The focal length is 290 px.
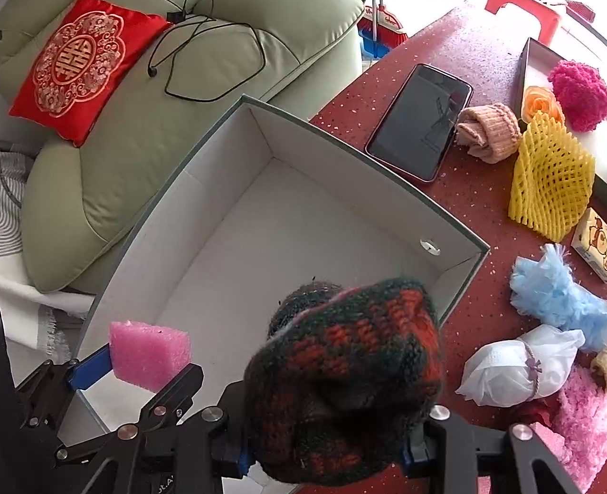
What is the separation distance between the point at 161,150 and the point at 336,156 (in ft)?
1.402

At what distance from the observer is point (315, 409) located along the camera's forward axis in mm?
65

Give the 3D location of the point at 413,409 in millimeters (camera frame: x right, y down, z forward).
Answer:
(27, 40, 61)

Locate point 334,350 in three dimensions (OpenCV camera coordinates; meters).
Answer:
(0.007, 0.022, 0.060)

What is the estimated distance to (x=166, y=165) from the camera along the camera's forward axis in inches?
19.72

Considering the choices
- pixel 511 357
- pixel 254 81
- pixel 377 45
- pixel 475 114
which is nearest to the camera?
pixel 511 357

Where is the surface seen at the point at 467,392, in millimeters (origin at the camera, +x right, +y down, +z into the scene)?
(125, 108, 178)

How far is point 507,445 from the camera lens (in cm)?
5.1

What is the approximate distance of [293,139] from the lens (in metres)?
0.217

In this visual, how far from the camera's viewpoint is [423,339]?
62mm

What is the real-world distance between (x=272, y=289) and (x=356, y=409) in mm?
201

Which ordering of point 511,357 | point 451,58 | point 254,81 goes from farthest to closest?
1. point 254,81
2. point 451,58
3. point 511,357

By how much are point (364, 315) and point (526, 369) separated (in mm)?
196

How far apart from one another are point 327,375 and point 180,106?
0.554 metres

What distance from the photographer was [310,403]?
0.064 meters

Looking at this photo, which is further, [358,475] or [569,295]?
[569,295]

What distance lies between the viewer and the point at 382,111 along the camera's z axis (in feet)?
0.935

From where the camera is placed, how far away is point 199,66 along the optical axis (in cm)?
46.1

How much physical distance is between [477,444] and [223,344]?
24.0 cm

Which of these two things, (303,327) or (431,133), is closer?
(303,327)

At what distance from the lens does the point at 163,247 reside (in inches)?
8.97

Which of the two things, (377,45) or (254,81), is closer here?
(254,81)

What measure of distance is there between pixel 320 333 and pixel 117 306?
0.222 meters
